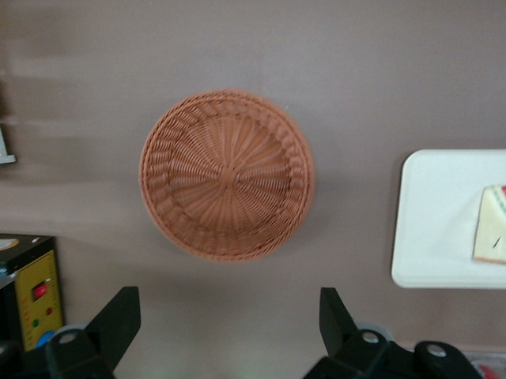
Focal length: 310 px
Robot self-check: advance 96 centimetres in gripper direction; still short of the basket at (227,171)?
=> no
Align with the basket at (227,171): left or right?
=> left
